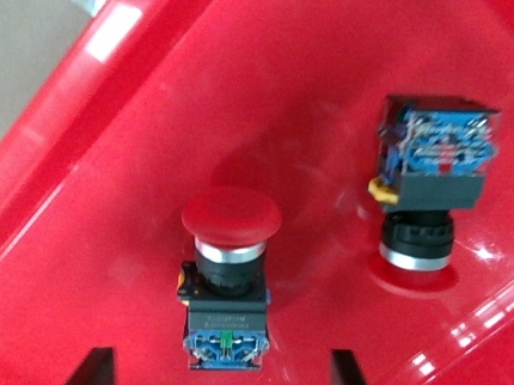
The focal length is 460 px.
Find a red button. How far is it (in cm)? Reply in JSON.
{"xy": [228, 217], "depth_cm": 17.3}
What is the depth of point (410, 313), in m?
0.23
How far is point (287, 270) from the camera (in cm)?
21.8
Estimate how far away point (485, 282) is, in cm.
22.8
